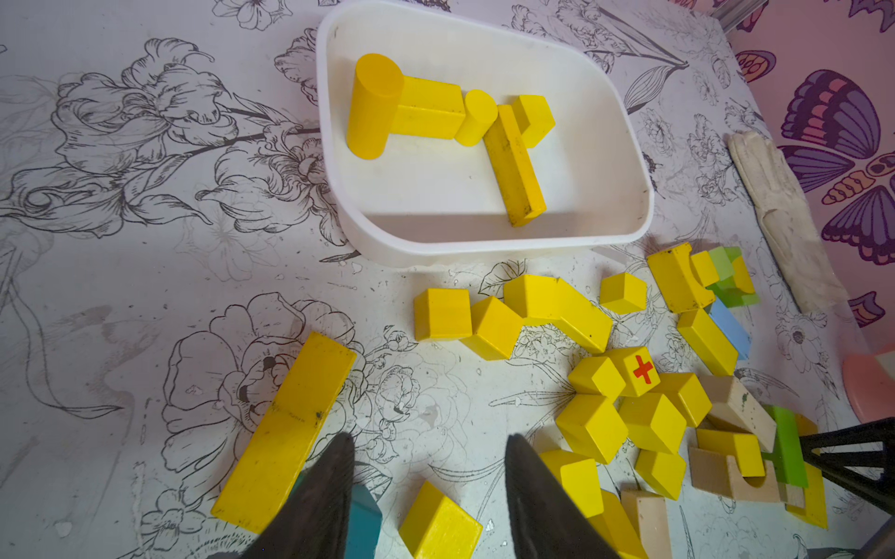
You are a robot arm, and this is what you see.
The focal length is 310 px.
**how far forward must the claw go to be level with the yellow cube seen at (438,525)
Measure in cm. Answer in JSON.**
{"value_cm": 2.9}

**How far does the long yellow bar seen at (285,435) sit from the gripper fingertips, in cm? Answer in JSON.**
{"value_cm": 10.7}

